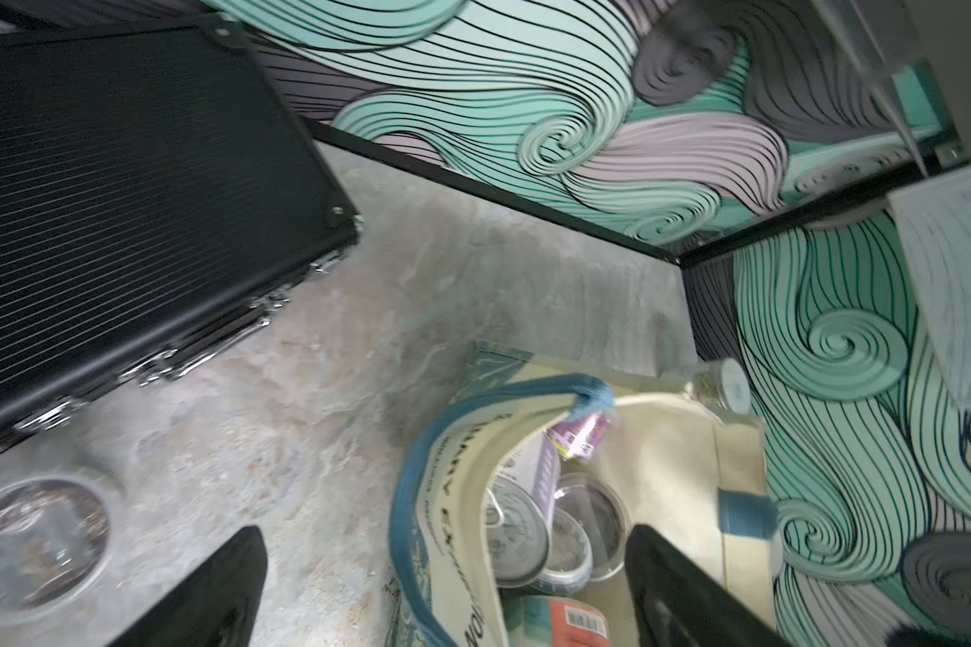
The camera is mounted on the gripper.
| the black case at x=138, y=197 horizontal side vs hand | left |
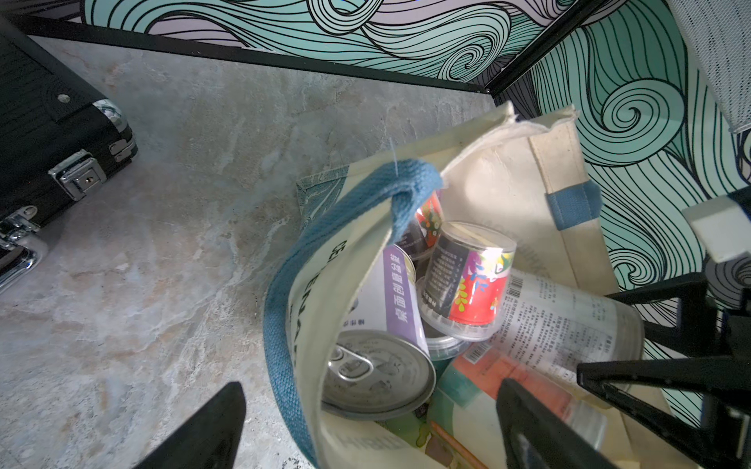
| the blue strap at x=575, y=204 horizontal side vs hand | right |
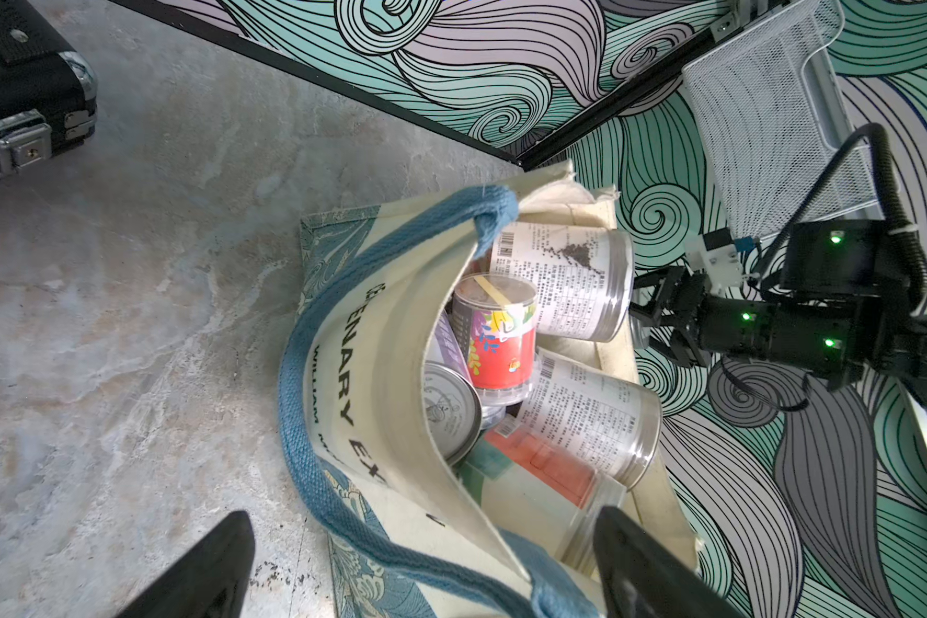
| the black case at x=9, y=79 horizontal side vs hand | left |
